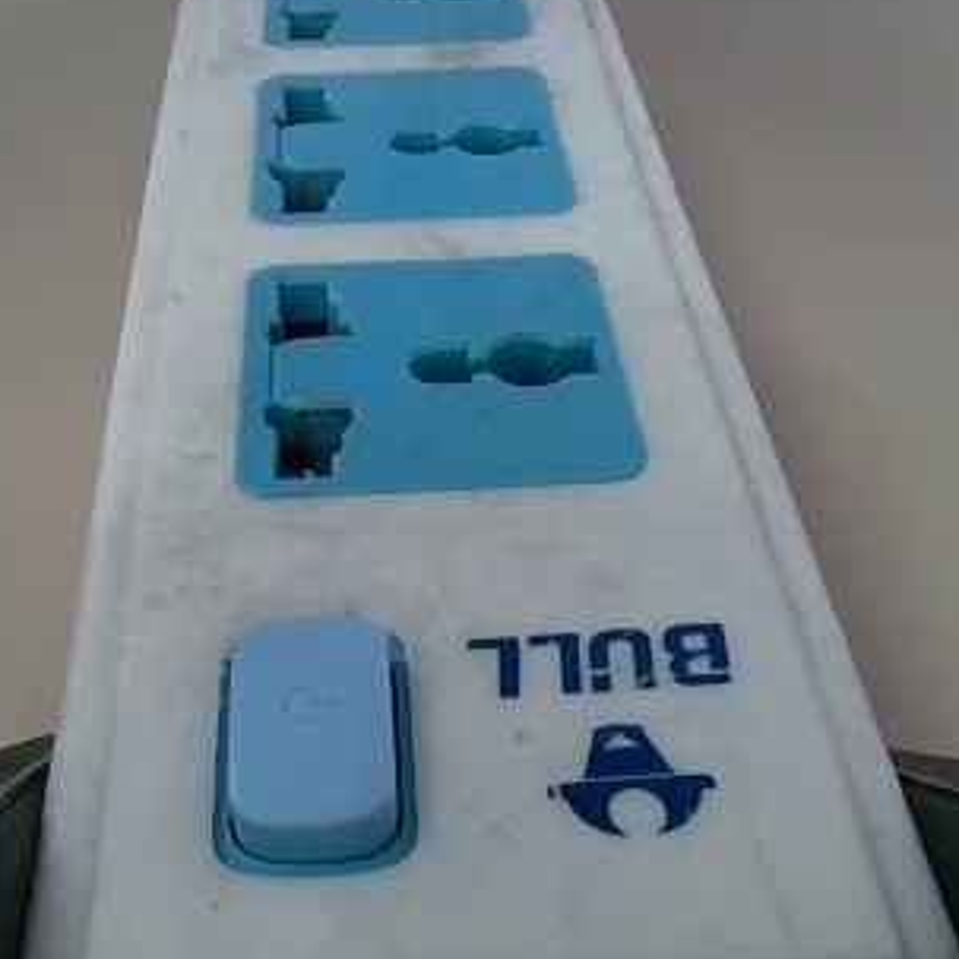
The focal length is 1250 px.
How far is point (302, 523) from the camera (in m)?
0.092
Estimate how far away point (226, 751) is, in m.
0.078
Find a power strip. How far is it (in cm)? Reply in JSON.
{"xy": [479, 852], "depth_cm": 7.4}
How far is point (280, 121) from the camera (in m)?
0.133
